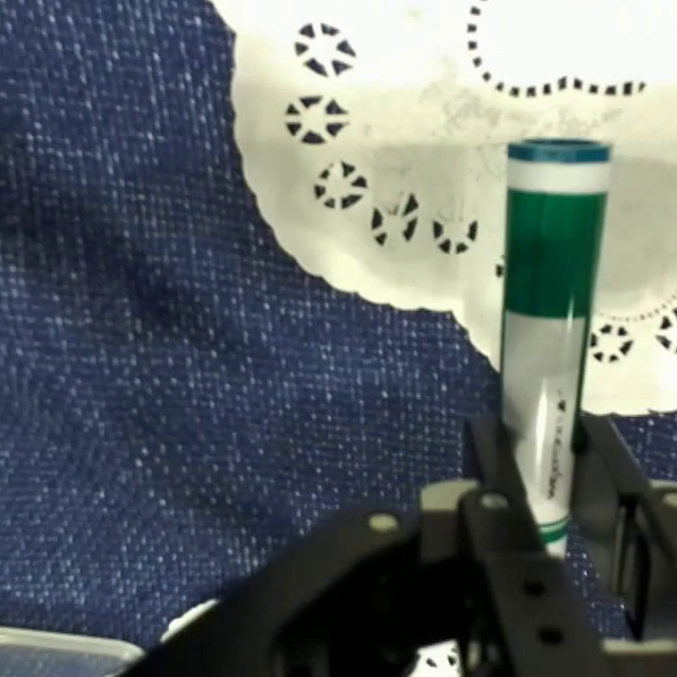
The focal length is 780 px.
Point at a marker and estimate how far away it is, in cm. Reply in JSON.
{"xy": [556, 168], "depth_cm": 14.1}
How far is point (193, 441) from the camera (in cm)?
23.0
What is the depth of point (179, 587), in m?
0.254
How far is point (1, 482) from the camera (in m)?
0.241
